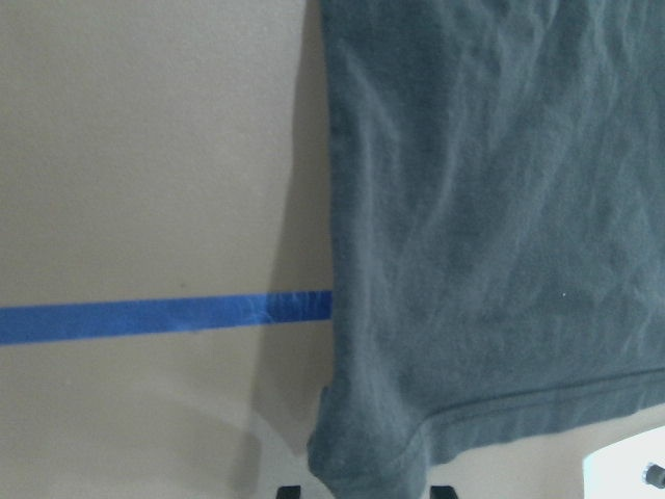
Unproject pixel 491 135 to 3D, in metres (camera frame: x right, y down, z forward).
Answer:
(0.055, -0.040, 0.167)

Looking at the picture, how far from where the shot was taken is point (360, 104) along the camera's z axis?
0.142 m

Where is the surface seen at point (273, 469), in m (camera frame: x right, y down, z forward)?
(-0.019, 0.071, 0.158)

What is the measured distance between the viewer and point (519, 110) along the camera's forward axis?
0.561 feet

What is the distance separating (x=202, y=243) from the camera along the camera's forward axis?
136 millimetres

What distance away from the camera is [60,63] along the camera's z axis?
11.6 centimetres

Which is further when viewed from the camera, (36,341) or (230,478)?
(230,478)

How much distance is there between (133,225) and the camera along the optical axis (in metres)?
0.128

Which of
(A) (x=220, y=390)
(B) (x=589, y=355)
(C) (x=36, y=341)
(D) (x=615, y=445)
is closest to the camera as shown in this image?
(C) (x=36, y=341)

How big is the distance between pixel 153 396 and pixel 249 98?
8.9cm

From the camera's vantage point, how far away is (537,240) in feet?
0.610

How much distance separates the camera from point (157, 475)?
0.466 feet

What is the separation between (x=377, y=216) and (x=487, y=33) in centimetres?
7.1

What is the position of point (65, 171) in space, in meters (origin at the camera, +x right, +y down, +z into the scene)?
(-0.066, -0.020, 0.120)

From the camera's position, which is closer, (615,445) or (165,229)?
(165,229)

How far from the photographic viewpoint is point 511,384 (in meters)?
0.194

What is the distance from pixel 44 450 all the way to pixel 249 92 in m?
0.112

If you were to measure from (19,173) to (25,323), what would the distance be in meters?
0.037

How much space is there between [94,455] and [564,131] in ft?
0.630

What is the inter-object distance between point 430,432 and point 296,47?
0.142 meters

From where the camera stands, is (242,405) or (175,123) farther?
(242,405)

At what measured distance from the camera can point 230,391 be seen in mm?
147

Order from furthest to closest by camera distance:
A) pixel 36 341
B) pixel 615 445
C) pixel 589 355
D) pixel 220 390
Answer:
pixel 615 445 > pixel 589 355 > pixel 220 390 > pixel 36 341
